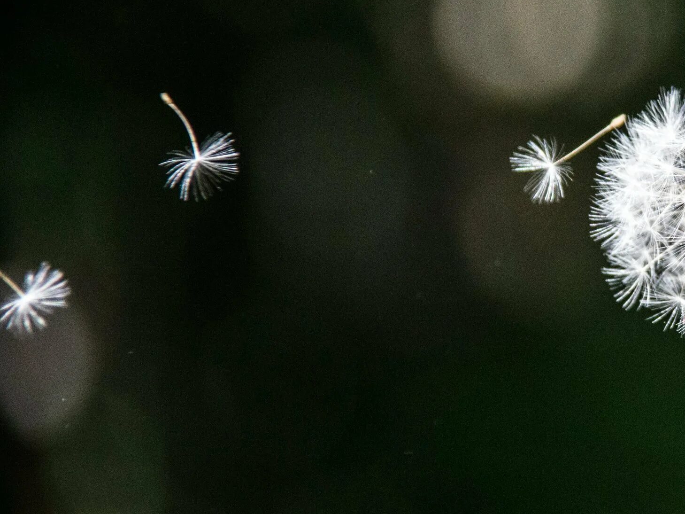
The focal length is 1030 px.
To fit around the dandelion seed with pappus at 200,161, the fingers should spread 1 cm.
